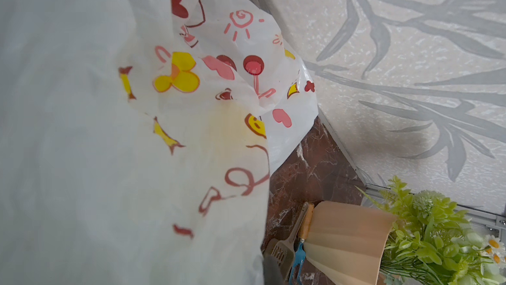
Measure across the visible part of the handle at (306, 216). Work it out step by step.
Real size ~ 8.2 cm
Edges: (303, 239), (309, 203)
Size in pixels = sqrt((309 - 303)**2 + (239 - 203)**2) = 36 px
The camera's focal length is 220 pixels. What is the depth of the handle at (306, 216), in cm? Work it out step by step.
Depth = focal length * real size / size in pixels = 220 * 8.2 / 36 = 50.1 cm
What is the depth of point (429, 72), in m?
0.36
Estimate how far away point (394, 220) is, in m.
0.43
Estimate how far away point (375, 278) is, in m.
0.40
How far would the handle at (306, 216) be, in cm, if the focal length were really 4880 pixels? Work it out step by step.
Depth = focal length * real size / size in pixels = 4880 * 8.2 / 36 = 1111.6 cm
